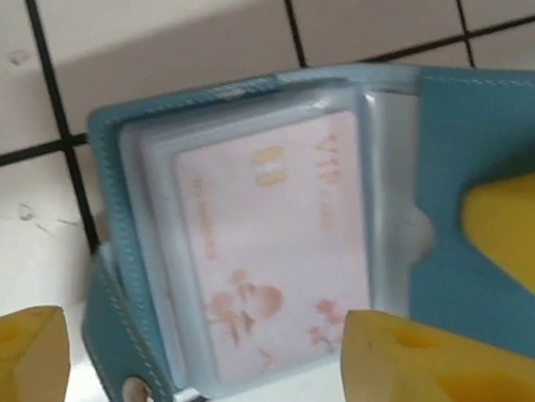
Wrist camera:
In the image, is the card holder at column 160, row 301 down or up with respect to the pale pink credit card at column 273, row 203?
down
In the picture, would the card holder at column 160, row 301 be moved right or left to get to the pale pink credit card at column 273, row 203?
right
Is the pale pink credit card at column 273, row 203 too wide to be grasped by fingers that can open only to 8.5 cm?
no
